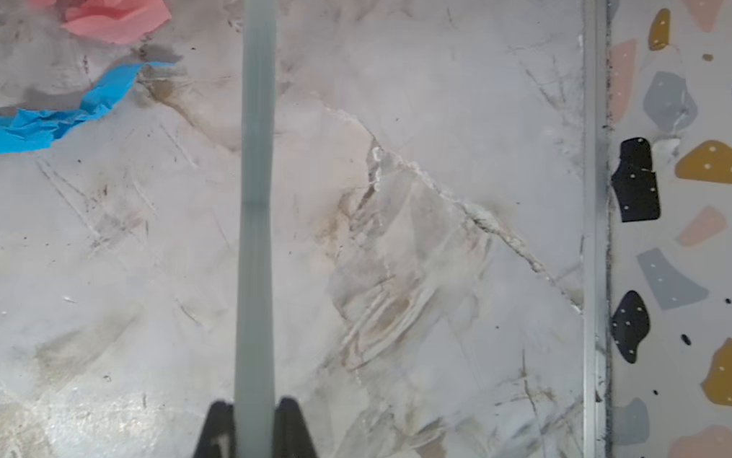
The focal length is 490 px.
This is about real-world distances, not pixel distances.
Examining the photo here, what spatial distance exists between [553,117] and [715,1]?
119mm

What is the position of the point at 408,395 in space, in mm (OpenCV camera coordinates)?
(21, 92, 326)

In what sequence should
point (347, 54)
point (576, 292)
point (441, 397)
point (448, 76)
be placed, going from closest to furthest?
point (347, 54), point (448, 76), point (441, 397), point (576, 292)

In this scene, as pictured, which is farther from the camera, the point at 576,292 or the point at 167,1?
the point at 576,292

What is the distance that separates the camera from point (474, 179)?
1.063ft

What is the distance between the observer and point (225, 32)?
9.94 inches

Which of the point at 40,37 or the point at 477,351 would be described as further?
the point at 477,351

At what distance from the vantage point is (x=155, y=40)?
0.782ft

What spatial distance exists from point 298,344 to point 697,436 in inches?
10.70

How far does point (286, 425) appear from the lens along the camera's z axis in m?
0.087

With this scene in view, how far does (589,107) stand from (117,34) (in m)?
0.301

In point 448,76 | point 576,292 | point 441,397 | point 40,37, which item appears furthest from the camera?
point 576,292

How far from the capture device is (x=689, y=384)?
0.394 meters

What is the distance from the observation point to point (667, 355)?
40.4 centimetres

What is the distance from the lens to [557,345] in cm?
36.2

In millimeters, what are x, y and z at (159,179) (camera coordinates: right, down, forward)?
(-114, -24, 250)

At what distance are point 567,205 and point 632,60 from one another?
12.8cm

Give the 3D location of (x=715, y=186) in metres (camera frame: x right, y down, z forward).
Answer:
(0.211, -0.030, 0.362)

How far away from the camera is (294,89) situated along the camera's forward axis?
0.893 feet

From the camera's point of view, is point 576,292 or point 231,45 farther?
point 576,292

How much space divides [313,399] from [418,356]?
6.9 cm

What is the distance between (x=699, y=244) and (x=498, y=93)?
0.162 m

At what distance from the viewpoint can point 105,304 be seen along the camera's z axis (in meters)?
0.249
